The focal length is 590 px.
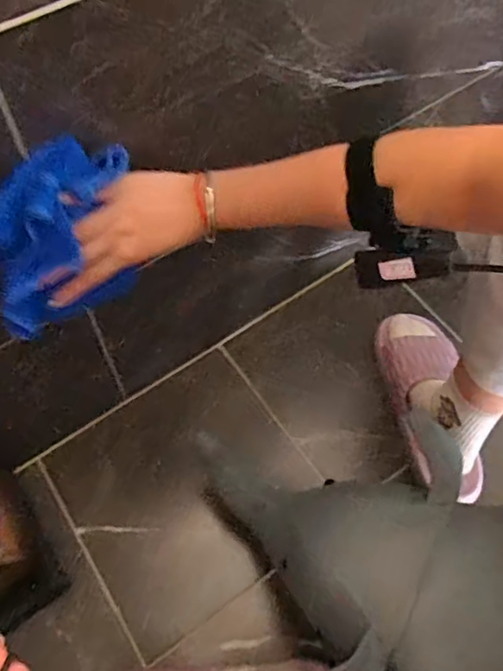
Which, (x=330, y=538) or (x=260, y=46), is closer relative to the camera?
(x=260, y=46)

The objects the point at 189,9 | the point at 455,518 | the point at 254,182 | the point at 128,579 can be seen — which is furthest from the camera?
the point at 128,579

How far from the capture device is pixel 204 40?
436mm

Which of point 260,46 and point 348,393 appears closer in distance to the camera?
point 260,46

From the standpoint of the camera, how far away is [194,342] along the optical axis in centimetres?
87.4

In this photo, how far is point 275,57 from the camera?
499mm

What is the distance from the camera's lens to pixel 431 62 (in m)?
0.680

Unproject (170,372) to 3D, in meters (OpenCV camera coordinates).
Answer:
(-0.120, 0.053, 0.860)

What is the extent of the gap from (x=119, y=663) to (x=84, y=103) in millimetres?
601

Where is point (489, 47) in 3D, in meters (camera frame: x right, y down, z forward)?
(0.294, -0.357, 0.720)

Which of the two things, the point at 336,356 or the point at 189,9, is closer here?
the point at 189,9

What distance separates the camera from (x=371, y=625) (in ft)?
1.657

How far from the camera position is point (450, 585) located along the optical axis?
0.512 meters

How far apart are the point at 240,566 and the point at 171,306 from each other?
363 mm

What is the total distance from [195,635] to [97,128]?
593 millimetres

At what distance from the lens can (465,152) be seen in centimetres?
35.8

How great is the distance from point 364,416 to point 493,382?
23.0cm

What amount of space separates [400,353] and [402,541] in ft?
1.056

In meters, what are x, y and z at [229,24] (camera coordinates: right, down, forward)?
(-0.017, -0.244, 0.440)

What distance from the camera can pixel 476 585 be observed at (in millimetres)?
509

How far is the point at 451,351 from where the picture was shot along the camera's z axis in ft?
2.673

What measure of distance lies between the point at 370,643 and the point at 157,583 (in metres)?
0.336

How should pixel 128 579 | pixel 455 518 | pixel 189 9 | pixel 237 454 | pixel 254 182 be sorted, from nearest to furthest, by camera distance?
pixel 189 9
pixel 254 182
pixel 455 518
pixel 128 579
pixel 237 454
